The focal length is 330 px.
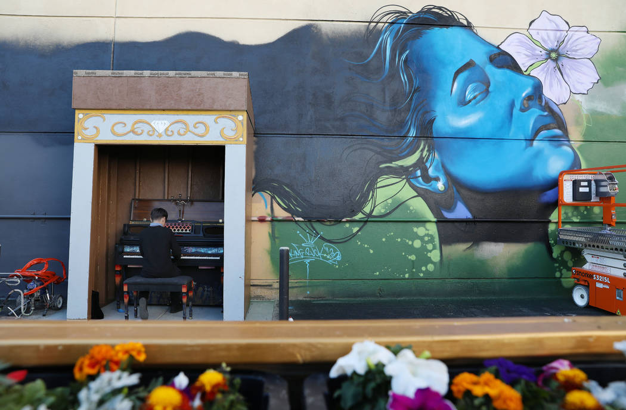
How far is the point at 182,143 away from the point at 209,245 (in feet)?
4.17

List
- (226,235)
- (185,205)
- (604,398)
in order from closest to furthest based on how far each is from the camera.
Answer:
(604,398) → (226,235) → (185,205)

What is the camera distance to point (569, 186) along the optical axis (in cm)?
462

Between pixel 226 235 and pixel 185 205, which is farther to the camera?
pixel 185 205

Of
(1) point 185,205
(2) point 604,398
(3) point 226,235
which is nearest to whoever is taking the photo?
(2) point 604,398

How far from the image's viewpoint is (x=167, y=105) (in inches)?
144

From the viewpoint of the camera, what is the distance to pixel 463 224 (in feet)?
15.9

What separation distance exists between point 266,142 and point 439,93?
269 centimetres

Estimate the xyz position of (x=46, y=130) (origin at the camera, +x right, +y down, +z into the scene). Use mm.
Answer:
(-3739, -1040, 4562)

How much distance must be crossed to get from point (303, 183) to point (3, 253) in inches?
167

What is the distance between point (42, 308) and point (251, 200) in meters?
2.95

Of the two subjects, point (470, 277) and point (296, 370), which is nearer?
point (296, 370)

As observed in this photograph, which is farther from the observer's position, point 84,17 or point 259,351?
point 84,17

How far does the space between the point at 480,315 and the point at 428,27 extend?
4175 mm

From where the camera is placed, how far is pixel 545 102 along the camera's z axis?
4977 mm

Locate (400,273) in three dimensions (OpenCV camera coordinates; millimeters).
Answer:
(1287, 999, 4766)

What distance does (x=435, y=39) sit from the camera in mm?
4934

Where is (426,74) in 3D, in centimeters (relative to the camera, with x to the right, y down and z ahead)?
(171, -197, 491)

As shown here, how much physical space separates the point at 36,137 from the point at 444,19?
6.17 meters

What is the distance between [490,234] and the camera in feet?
16.0

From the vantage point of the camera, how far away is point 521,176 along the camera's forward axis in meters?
4.89

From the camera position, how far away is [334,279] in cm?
469

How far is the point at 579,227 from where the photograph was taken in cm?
455
